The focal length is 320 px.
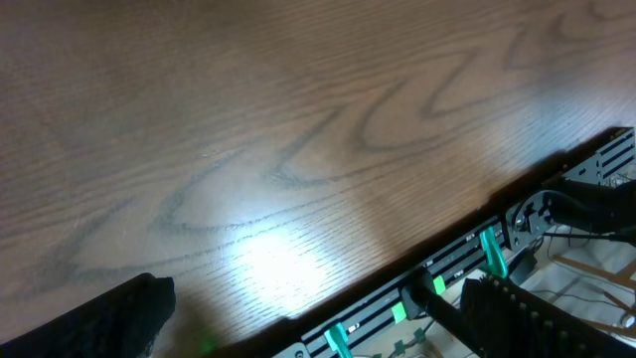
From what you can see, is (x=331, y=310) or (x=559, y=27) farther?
(x=559, y=27)

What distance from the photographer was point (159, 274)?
0.981 ft

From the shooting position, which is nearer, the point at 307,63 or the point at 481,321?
the point at 481,321

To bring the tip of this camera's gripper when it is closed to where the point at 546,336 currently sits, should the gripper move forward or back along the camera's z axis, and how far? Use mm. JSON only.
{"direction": "back", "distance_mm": 27}

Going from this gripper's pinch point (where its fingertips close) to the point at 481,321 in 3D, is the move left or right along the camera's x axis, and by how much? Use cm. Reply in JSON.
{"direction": "right", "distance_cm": 4.9}

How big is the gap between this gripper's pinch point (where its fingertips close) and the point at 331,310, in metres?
0.304

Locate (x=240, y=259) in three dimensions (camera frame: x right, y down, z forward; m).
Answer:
(-0.080, 0.081, 0.326)

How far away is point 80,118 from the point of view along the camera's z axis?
25.5 cm

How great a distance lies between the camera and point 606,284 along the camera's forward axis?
2.013 metres

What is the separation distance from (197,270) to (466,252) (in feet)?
1.081

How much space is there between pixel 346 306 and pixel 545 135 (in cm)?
37.4

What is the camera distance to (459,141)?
1.331 feet

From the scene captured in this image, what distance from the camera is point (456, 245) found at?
412mm

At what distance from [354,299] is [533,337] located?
32.2 cm

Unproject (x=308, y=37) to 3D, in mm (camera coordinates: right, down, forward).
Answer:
(-11, -137, 312)

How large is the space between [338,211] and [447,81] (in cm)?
20.2

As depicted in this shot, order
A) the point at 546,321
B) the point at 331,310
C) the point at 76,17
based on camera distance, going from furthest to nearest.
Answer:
1. the point at 331,310
2. the point at 76,17
3. the point at 546,321

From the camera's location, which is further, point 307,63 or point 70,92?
point 307,63

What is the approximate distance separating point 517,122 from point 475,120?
77 mm

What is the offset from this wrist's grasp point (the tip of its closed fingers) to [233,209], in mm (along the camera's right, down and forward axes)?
(-84, -5, 219)

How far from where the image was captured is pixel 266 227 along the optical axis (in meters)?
0.330

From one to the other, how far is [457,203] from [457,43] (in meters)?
0.198

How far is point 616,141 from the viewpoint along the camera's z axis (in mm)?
494

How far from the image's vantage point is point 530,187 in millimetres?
471

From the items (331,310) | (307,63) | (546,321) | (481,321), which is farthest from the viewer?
(331,310)

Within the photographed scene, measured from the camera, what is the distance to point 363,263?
0.383 meters

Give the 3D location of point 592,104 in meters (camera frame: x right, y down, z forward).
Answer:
(0.420, -0.114, 0.492)
